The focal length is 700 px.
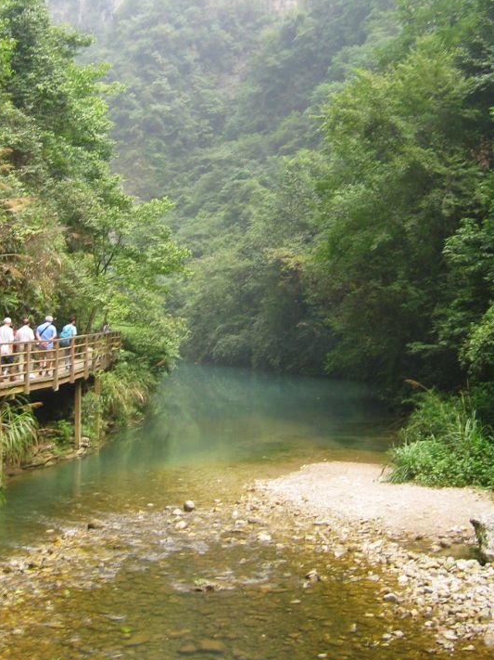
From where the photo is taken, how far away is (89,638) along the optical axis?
292 inches

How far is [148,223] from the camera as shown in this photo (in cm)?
2507

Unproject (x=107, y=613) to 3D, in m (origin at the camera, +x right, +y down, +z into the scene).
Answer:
(-1.49, 2.98, 8.03)

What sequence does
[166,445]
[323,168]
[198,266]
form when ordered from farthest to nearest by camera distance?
1. [198,266]
2. [323,168]
3. [166,445]

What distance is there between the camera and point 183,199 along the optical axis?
77.2 m

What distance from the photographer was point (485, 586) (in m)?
8.05

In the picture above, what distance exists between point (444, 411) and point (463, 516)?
5.50 metres

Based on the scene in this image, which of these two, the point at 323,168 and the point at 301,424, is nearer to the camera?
the point at 301,424

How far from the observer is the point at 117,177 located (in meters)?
25.7

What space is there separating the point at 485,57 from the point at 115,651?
18.0 metres

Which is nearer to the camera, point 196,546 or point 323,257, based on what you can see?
point 196,546

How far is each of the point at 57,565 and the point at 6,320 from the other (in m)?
7.61

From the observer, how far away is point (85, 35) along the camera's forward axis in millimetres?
28120

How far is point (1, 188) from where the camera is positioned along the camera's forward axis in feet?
55.6

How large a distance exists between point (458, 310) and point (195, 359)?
1616 inches

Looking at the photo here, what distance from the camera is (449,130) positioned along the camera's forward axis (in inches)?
787

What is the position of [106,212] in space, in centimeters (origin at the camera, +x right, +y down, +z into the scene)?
(-475, -400, 2338)

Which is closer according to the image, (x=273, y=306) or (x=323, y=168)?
(x=323, y=168)

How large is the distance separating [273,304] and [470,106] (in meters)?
26.3

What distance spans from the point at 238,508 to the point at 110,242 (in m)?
14.7

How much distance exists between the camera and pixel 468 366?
666 inches

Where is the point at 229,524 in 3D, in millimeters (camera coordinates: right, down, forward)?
(-276, 2994, 11599)

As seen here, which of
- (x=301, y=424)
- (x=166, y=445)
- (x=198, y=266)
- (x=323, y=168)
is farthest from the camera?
(x=198, y=266)
